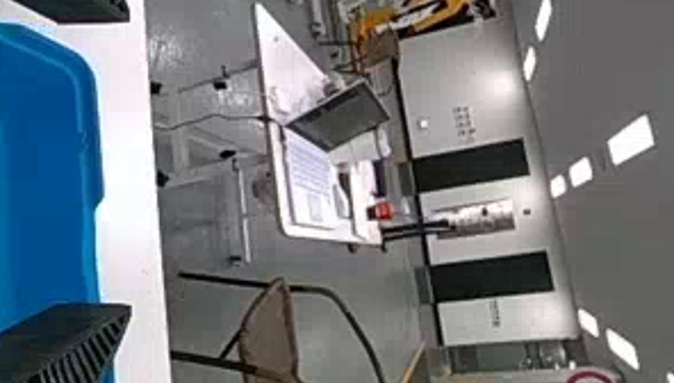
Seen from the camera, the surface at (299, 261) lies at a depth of 343.2 cm.
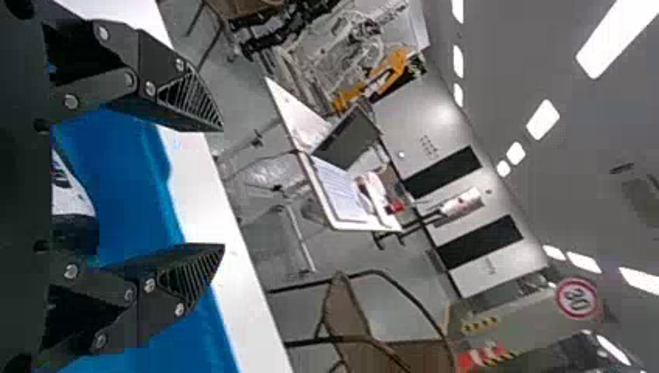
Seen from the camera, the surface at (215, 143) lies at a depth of 214.6 cm.
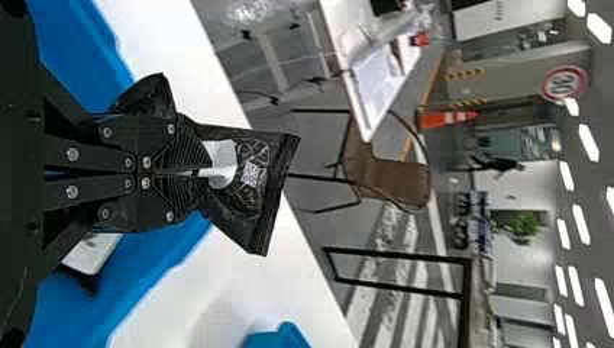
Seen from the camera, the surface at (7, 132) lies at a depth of 7.7 cm.
